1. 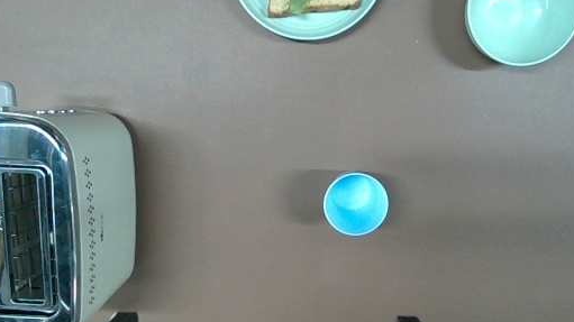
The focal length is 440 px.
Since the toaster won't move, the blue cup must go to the left in the image to meet it.
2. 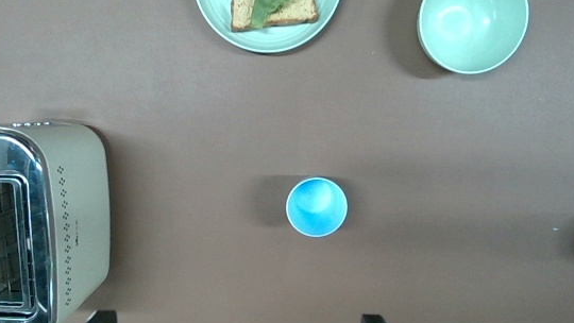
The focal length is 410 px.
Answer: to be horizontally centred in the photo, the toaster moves right.
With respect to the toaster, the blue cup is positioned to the right in the frame.
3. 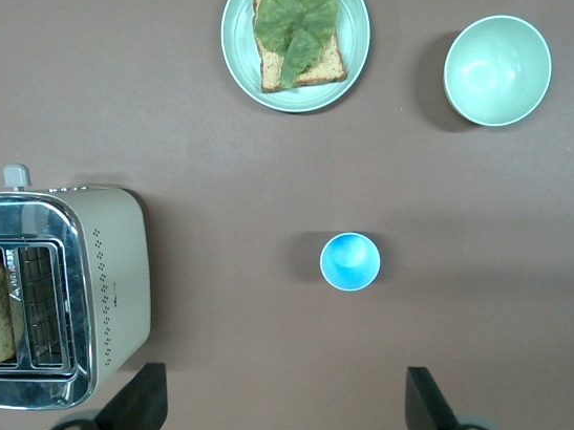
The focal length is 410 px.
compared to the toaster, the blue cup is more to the right in this shot.
